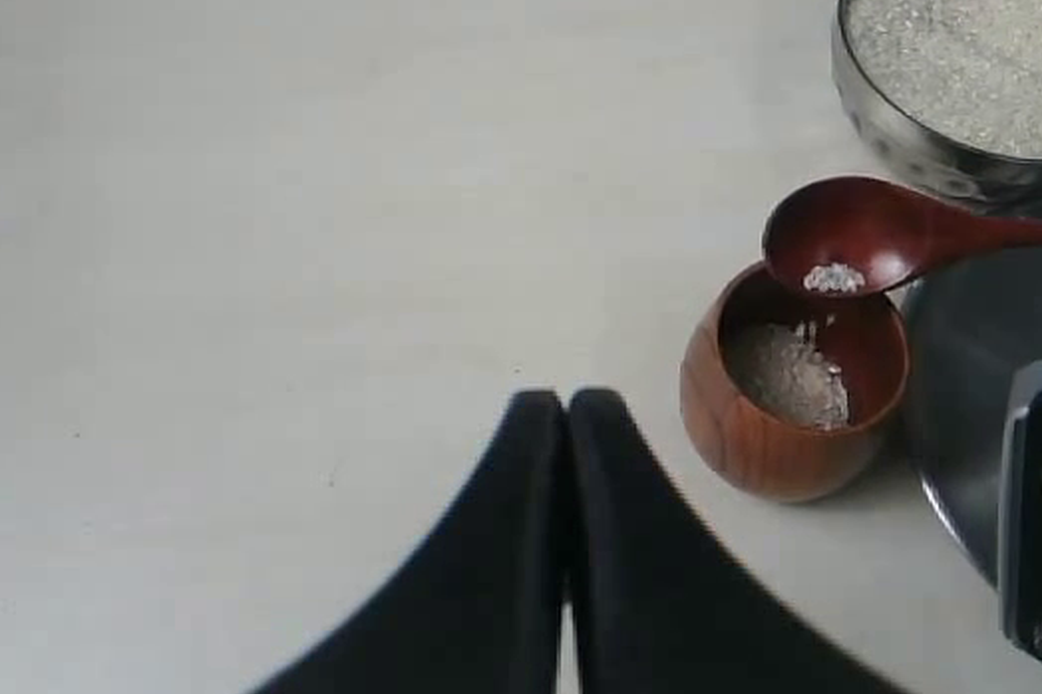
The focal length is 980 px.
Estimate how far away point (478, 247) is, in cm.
43.3
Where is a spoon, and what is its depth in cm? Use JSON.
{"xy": [885, 233], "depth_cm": 32.3}
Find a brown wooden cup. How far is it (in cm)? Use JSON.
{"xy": [766, 456], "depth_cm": 32.8}
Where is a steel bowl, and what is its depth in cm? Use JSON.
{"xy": [957, 170], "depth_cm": 40.1}
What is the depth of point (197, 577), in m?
0.356
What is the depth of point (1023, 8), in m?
0.448
